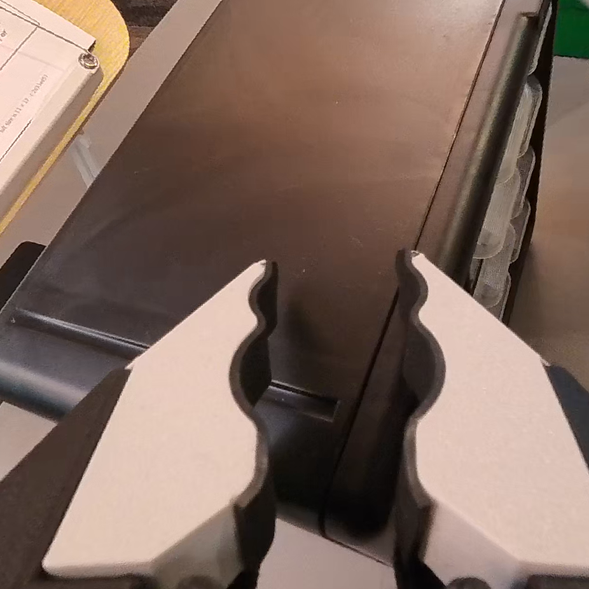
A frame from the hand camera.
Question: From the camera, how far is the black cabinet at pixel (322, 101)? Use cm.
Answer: About 20.7 centimeters

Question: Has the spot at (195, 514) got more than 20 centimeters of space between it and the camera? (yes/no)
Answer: No

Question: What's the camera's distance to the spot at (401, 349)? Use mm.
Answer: About 139 millimeters

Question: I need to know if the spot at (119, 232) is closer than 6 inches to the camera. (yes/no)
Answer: No

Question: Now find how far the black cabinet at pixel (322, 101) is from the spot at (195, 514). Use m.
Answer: About 0.176 meters

